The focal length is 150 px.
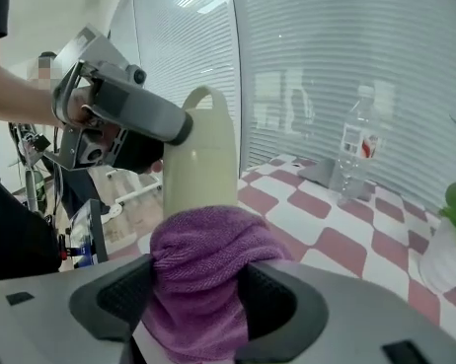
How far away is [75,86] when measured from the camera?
0.072 m

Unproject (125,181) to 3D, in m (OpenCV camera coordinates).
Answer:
(-1.406, -0.013, 1.738)

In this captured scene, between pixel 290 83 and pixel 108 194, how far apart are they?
202.8cm

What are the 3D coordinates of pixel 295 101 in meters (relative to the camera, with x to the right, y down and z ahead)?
(0.244, -0.277, 0.481)

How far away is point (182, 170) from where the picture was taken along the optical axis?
0.093 meters

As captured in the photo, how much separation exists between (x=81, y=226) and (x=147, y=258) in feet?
0.639

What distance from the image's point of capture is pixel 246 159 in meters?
0.732

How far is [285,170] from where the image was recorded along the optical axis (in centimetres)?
43.2

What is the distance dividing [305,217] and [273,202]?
0.225ft

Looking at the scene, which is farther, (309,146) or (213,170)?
(309,146)

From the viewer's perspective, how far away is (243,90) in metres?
0.585

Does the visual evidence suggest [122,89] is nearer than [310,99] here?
Yes

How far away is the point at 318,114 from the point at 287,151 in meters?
0.174

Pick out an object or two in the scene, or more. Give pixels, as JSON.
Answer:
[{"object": "bunched purple cloth", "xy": [199, 271]}]

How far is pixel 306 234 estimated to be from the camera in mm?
233

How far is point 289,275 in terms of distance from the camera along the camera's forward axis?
7.4 centimetres

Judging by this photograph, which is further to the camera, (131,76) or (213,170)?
(131,76)

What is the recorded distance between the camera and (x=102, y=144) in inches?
4.72
